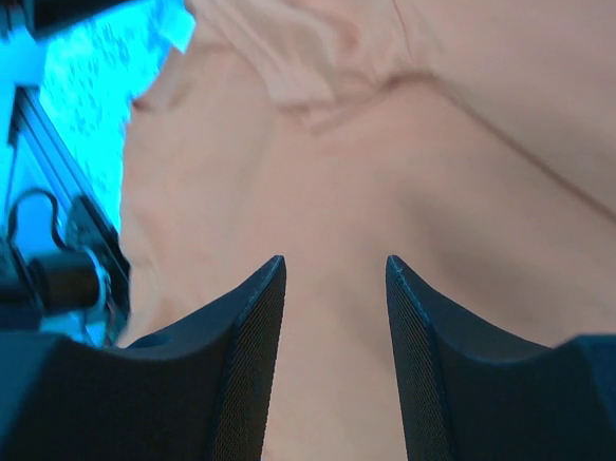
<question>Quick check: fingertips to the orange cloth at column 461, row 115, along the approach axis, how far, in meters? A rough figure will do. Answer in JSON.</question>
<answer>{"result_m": 0.08}</answer>
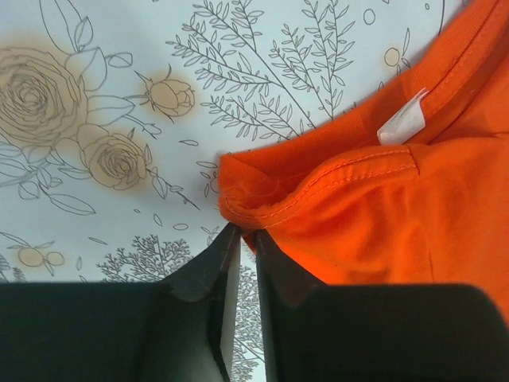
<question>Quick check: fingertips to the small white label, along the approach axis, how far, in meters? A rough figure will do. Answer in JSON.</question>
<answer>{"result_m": 0.05}</answer>
